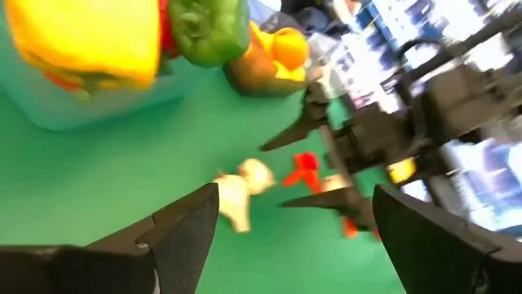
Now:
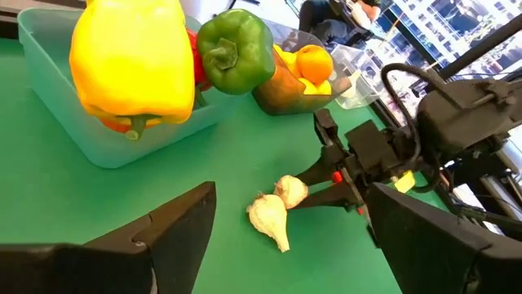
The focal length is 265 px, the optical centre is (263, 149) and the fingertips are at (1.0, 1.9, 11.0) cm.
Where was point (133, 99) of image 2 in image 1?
[84, 53]
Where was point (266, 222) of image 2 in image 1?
[224, 202]
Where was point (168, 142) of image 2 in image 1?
[125, 110]
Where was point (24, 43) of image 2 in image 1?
out of view
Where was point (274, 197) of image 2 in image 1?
[235, 178]
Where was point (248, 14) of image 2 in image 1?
out of view
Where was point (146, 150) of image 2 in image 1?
[98, 115]
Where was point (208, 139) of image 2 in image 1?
[171, 112]
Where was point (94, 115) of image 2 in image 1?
[33, 65]
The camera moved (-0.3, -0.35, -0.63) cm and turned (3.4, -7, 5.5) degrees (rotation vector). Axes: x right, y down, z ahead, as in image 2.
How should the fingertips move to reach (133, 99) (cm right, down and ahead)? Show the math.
In image 1: (84, 53)
Lens distortion: small, but the parallax is too slight for a reliable depth
Estimated depth ≈ 15.4 cm
Right of the camera = (x - centre x) · depth / focal length = (133 - 263) · 15.4 / 265 = -7.6 cm
Down from the camera = (y - centre y) · depth / focal length = (99 - 149) · 15.4 / 265 = -2.9 cm
From the fingertips = (right, down, depth) - fingertips = (-7.6, -2.9, 15.4) - (1.0, 1.9, 11.0) = (-8.6, -4.8, 4.4) cm
Between the fingers? no
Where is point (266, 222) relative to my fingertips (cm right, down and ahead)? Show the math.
In image 1: (224, 202)
Lens distortion: small
Without the rotation = (224, 202) rotated by (-3.4, 7, -5.5) degrees = (262, 220)
Disparity in x = 262 - 266 = -4 px, too small to triangulate
Estimated depth ≈ 27.2 cm
Right of the camera = (x - centre x) · depth / focal length = (266 - 263) · 27.2 / 265 = 0.3 cm
Down from the camera = (y - centre y) · depth / focal length = (222 - 149) · 27.2 / 265 = 7.5 cm
From the fingertips = (right, down, depth) - fingertips = (0.3, 7.5, 27.2) - (1.0, 1.9, 11.0) = (-0.7, 5.6, 16.2) cm
Between the fingers? no
